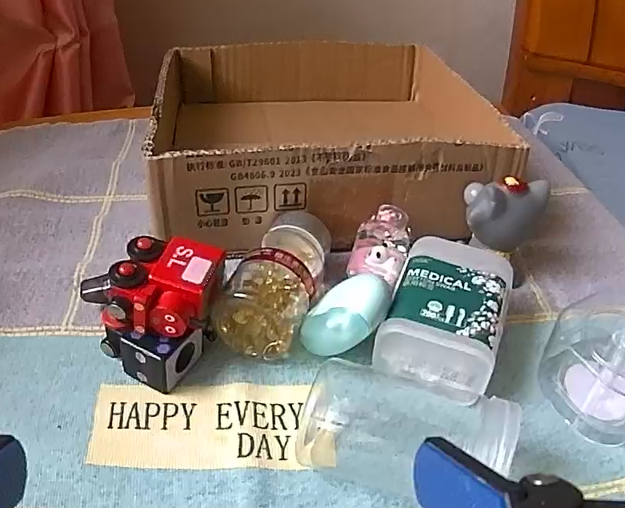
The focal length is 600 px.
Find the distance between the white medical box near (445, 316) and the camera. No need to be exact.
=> approximately 30 cm
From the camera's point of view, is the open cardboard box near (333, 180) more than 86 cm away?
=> nope
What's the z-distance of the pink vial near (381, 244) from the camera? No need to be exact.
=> approximately 36 cm
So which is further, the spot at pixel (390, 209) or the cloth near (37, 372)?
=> the spot at pixel (390, 209)
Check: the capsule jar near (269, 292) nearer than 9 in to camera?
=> nope
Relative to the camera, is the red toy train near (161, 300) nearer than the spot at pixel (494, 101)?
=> yep
